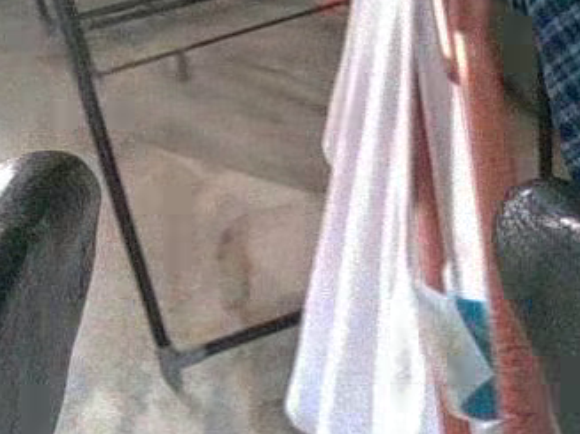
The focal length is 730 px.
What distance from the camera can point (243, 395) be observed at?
88.3cm

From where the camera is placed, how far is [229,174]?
1088mm

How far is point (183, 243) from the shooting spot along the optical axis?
1.013 m

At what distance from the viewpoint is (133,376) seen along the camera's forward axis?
88.4cm

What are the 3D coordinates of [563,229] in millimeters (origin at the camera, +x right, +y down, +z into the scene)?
(33, 1, 88)

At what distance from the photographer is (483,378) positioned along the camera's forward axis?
0.151 metres

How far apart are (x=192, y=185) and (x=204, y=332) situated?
24.6 cm

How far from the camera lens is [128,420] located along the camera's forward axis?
84.7cm

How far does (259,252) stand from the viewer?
1.000m

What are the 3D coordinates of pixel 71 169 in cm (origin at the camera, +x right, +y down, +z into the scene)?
(-2.8, -0.6, 9.1)

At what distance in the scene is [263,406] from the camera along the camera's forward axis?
2.865 feet

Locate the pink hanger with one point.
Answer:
(486, 176)

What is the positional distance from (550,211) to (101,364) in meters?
0.860
